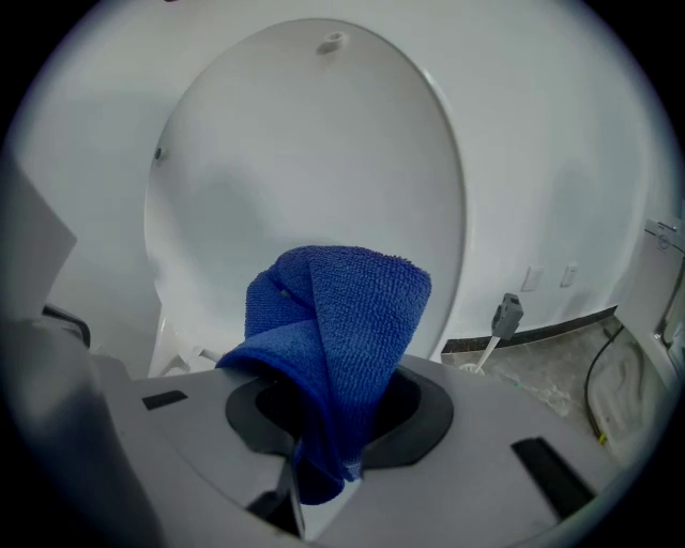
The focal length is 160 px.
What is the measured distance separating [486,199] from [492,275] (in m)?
0.24

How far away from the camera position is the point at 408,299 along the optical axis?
7.4 centimetres

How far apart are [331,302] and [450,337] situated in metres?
0.68

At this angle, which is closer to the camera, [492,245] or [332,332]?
[332,332]

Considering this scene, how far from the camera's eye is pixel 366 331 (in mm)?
71

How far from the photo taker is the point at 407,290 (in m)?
0.07

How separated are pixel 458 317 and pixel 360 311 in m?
0.61

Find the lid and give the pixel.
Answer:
(310, 161)

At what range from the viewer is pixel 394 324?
7.1 centimetres

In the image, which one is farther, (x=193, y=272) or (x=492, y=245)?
(x=492, y=245)

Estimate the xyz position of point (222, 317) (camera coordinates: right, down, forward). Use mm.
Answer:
(-175, 68, 195)

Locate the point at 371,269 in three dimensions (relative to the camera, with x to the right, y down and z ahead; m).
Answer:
(0.014, 0.000, 0.079)

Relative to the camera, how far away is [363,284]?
0.256 ft

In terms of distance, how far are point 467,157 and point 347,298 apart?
1.549ft

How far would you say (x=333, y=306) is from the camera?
8.0 centimetres

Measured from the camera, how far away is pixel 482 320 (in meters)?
0.49

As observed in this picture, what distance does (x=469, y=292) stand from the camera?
0.45 m

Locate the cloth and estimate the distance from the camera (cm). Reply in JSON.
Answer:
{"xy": [337, 321], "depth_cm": 7.6}

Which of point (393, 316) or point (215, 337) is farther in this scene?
point (215, 337)
